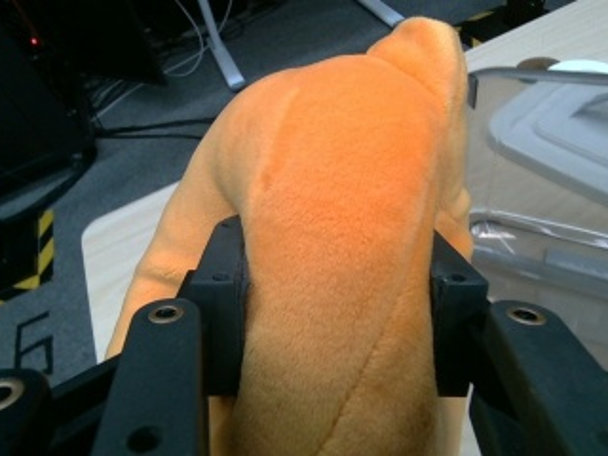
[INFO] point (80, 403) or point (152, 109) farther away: point (152, 109)
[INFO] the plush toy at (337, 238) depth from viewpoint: 0.080 meters
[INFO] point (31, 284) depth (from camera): 1.256 meters
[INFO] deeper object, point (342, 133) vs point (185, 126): point (185, 126)
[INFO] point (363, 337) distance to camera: 0.077 meters
